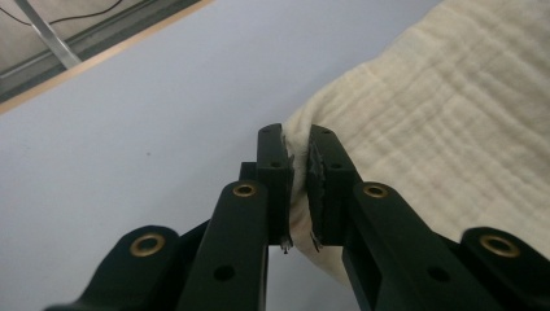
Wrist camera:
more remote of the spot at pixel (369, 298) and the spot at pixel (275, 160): the spot at pixel (275, 160)
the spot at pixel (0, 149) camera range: 8.9 in
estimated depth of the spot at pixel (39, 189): 8.1 in
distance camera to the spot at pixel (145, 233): 2.4 in
